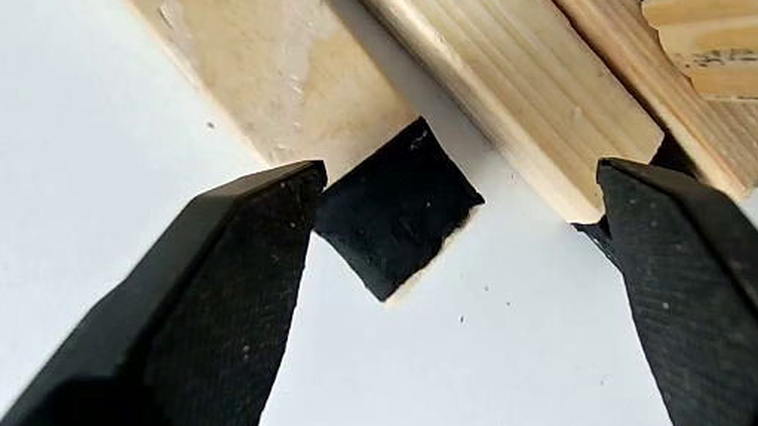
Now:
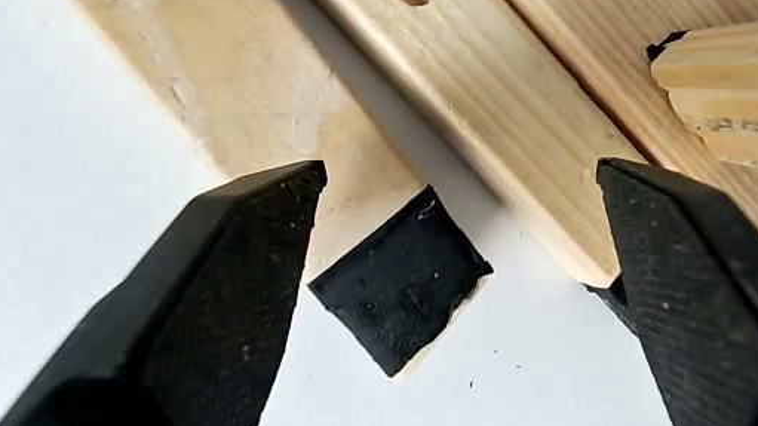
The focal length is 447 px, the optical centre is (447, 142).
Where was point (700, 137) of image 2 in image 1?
[688, 76]
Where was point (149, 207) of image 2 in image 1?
[140, 136]
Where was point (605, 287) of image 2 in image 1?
[595, 222]
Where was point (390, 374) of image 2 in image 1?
[382, 299]
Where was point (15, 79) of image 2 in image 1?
[3, 5]
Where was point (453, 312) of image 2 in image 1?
[444, 239]
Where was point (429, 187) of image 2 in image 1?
[420, 119]
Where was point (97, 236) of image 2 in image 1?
[88, 164]
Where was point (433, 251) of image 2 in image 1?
[426, 180]
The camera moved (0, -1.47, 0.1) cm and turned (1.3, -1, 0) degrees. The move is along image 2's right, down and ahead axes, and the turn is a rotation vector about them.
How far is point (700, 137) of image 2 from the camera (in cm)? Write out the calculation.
Same point in image 1: (688, 76)
Lens distortion: small
Corrected for the turn = (688, 76) rotated by (-1.3, 1, 0) degrees = (697, 86)
Parallax in y = 86 - 137 = -51 px
Pixels from centre = 86 - 142 = -56 px
Depth = (focal length × move down - pixels from centre × move ahead) / parallax = (447 × (-1.47) - (-56) × 0.1) / (-51) = (-657.09 - (-5.6)) / (-51) = -651.49 / (-51) = 12.8 cm
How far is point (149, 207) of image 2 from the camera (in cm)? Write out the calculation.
Same point in image 1: (140, 136)
Lens distortion: small
Corrected for the turn = (140, 136) rotated by (-1.3, 1, 0) degrees = (151, 146)
Parallax in y = 146 - 207 = -61 px
Pixels from centre = 146 - 142 = 4 px
Depth = (focal length × move down - pixels from centre × move ahead) / parallax = (447 × (-1.47) - 4 × 0.1) / (-61) = (-657.09 - 0.4) / (-61) = -657.49 / (-61) = 10.8 cm
